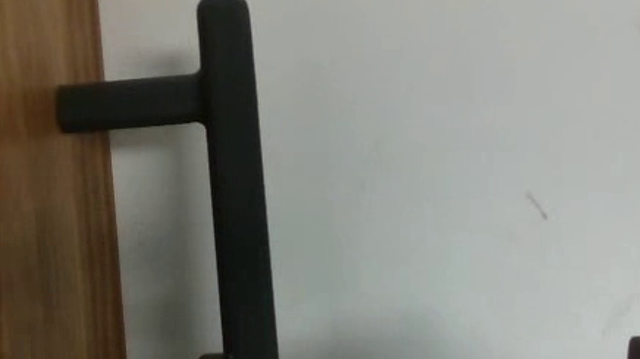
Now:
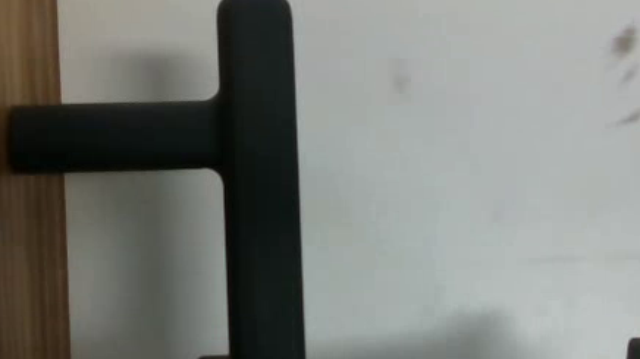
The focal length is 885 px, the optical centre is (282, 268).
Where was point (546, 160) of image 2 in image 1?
out of view
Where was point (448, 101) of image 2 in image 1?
out of view
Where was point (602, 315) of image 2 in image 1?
out of view
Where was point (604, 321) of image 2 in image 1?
out of view
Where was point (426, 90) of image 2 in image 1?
out of view
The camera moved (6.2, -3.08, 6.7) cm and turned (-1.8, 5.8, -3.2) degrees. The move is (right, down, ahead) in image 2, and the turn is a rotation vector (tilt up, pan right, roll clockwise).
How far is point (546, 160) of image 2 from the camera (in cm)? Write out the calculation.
Match in image 1: out of view, so can't triangulate
Depth ≈ 23.7 cm
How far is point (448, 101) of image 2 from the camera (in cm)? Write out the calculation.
Match in image 1: out of view, so can't triangulate
Depth ≈ 23.6 cm
